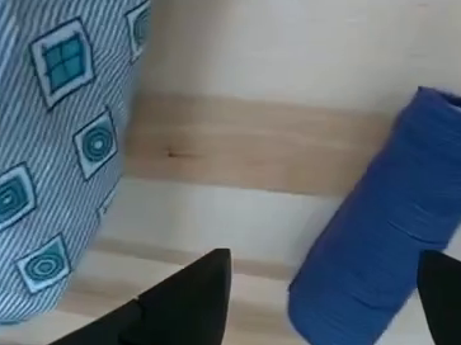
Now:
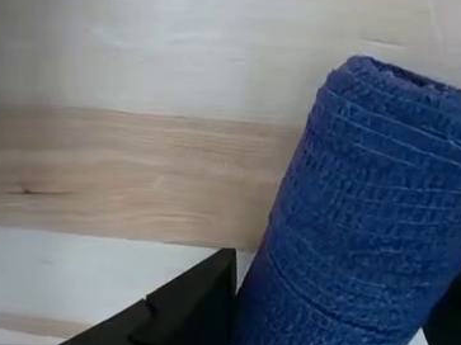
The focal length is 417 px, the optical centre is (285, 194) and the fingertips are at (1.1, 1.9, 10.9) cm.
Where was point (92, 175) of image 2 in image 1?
[218, 142]
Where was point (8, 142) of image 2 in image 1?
[164, 119]
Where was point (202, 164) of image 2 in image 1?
[296, 135]
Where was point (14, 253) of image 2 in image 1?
[157, 199]
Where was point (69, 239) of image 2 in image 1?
[198, 188]
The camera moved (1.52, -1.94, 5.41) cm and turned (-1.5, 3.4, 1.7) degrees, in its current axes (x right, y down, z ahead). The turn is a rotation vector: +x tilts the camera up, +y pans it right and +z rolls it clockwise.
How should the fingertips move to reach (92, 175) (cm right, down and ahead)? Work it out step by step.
In image 1: (218, 142)
Lens distortion: small
Without the rotation = (218, 142) rotated by (1.5, -3.4, -1.7) degrees = (190, 133)
Disparity in x = 190 − 92 = 98 px
Pixels from centre = 190 − 285 = -95 px
Depth = (focal length × move right − pixels from centre × move ahead) ÷ disparity = (417 × 1.52 − (-95) × 5.41) ÷ 98 = (633.84 − (-513.95)) ÷ 98 = 1147.79 ÷ 98 = 11.7 cm
Right of the camera = (x − centre x) × depth ÷ focal length = (92 − 285) × 11.7 ÷ 417 = -5.4 cm
Down from the camera = (y − centre y) × depth ÷ focal length = (175 − 194) × 11.7 ÷ 417 = -0.5 cm
Offset = (right, down, depth) − fingertips = (-5.4, -0.5, 11.7) − (1.1, 1.9, 10.9) = (-6.5, -2.4, 0.8) cm
Between the fingers? no
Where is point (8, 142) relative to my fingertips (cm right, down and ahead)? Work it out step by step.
In image 1: (164, 119)
Lens distortion: small
Without the rotation = (164, 119) rotated by (1.5, -3.4, -1.7) degrees = (134, 110)
Disparity in x = 134 − 8 = 126 px
Pixels from centre = 134 − 285 = -151 px
Depth = (focal length × move right − pixels from centre × move ahead) ÷ disparity = (417 × 1.52 − (-151) × 5.41) ÷ 126 = (633.84 − (-816.91)) ÷ 126 = 1450.75 ÷ 126 = 11.5 cm
Right of the camera = (x − centre x) × depth ÷ focal length = (8 − 285) × 11.5 ÷ 417 = -7.6 cm
Down from the camera = (y − centre y) × depth ÷ focal length = (142 − 194) × 11.5 ÷ 417 = -1.4 cm
Offset = (right, down, depth) − fingertips = (-7.6, -1.4, 11.5) − (1.1, 1.9, 10.9) = (-8.7, -3.3, 0.6) cm
Between the fingers? no
